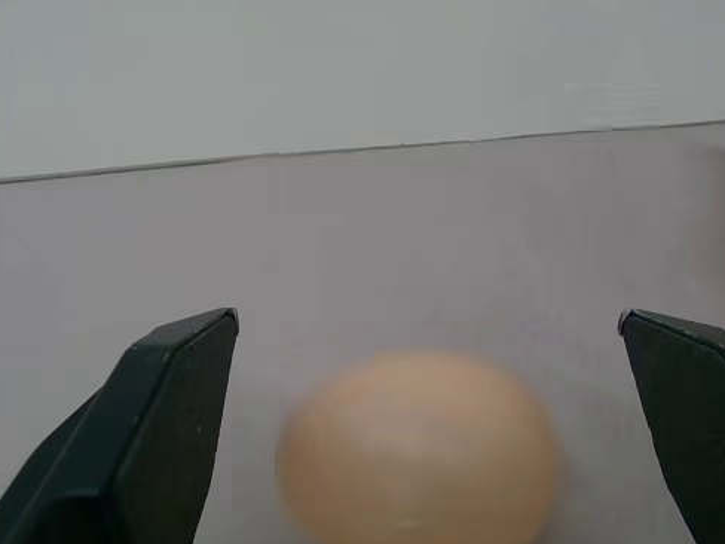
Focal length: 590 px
which one closer to camera, the spot at column 617, row 245 or the spot at column 124, row 370? Tell me briefly.

The spot at column 124, row 370 is closer to the camera.

Determine whether the spot at column 192, row 201 or the spot at column 370, row 492 is closer to the camera. Tell me briefly.

It looks like the spot at column 370, row 492 is nearer.

What is the depth value of the spot at column 413, row 143? Tell me briefly.

Looks like 196 millimeters.

From where this photo was taken, how far away is the spot at column 660, row 183? Tell me briefly.

I'd estimate 178 millimeters.

What's the depth to the spot at column 98, row 167? Tell me briefly.

The spot at column 98, row 167 sits about 199 millimeters away.

